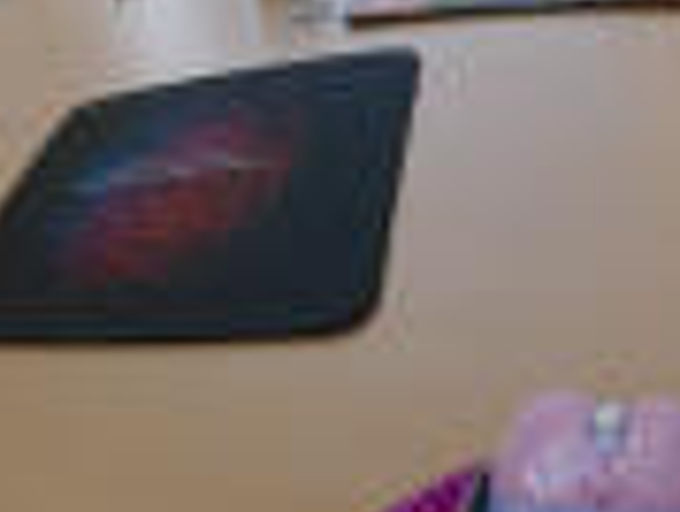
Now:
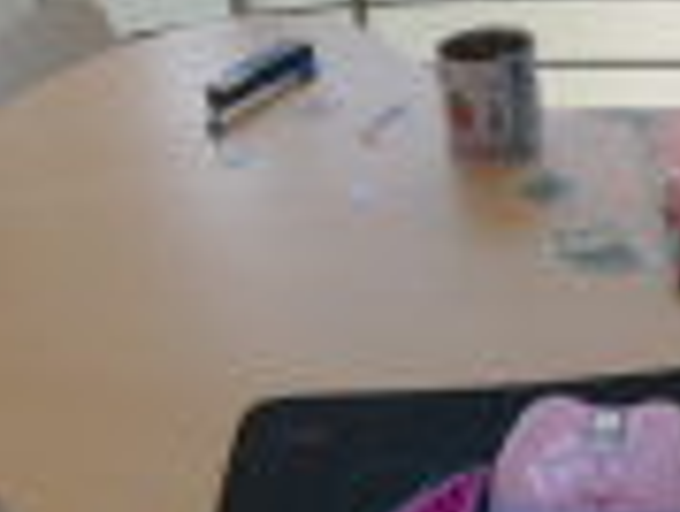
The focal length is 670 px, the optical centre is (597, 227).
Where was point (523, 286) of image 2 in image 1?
[251, 34]
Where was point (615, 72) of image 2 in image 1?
out of view
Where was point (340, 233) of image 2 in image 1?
[164, 26]
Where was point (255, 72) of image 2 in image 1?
out of view
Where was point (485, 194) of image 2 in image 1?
out of view
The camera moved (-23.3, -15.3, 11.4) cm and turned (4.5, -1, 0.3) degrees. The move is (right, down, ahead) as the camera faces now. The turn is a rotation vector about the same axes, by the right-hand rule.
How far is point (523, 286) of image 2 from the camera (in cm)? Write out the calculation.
Match in image 1: (251, 34)
Lens distortion: too large to triangulate
Depth: about 38.2 cm
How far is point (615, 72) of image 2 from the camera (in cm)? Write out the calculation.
Match in image 1: out of view, so can't triangulate
Depth: about 188.8 cm
